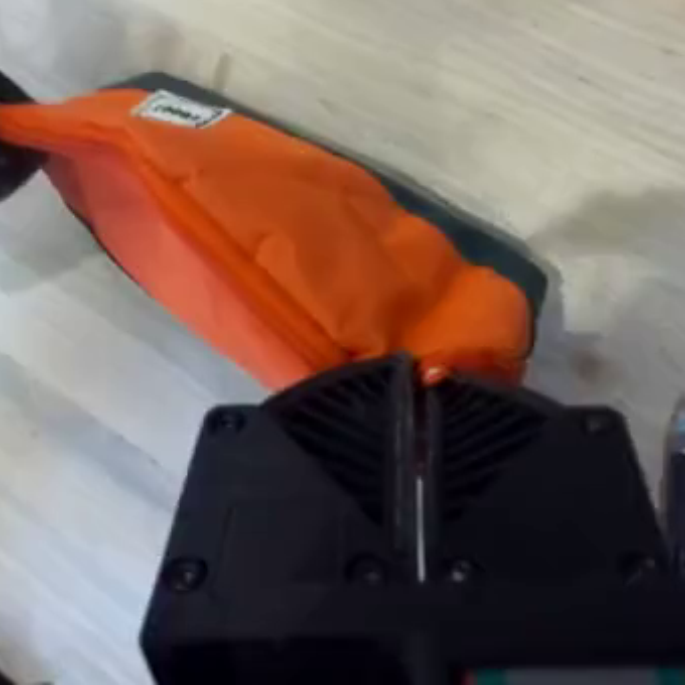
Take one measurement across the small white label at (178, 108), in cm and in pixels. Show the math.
Real span ≈ 3.1 cm
Endpoints: (142, 101), (221, 118)
Apparent span = √((221 - 142)² + (118 - 101)²) = 81 px
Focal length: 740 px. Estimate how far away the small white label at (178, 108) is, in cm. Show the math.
Depth = focal length × real span / apparent span = 740 × 3.1 / 81 = 28.3 cm
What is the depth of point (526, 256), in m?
0.296
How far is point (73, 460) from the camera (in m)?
0.362
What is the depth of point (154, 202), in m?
0.233
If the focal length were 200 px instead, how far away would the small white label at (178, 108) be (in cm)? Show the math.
Depth = focal length × real span / apparent span = 200 × 3.1 / 81 = 7.7 cm
